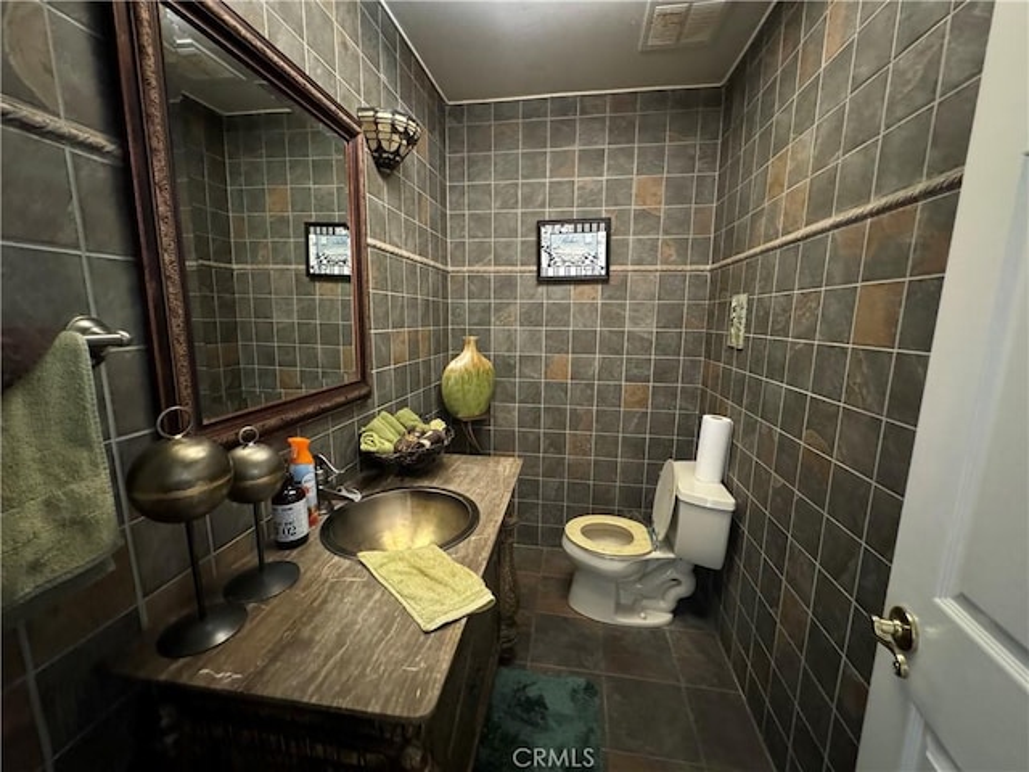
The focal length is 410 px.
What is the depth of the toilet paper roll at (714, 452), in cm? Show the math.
Edge pixels: (718, 415), (706, 482)
Real span ≈ 29.0 cm
Span in the image = √((718 − 706)² + (482 − 415)²) = 68 px
Distance from the camera = focal length × real span / span in the image = 410 × 29.0 / 68 = 174.9 cm
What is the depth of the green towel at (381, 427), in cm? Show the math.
Edge pixels: (370, 420), (403, 434)
Real span ≈ 12.8 cm
Span in the image = √((403 − 370)² + (434 − 420)²) = 36 px
Distance from the camera = focal length × real span / span in the image = 410 × 12.8 / 36 = 145.8 cm
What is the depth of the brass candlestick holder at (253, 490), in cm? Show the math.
Edge pixels: (255, 428), (249, 603)
Real span ≈ 34.0 cm
Span in the image = √((255 − 249)² + (603 − 428)²) = 175 px
Distance from the camera = focal length × real span / span in the image = 410 × 34.0 / 175 = 79.7 cm
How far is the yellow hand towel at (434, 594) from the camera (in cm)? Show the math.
Edge pixels: (358, 555), (493, 604)
Real span ≈ 30.2 cm
Span in the image = √((493 − 358)² + (604 − 555)²) = 144 px
Distance from the camera = focal length × real span / span in the image = 410 × 30.2 / 144 = 86.0 cm
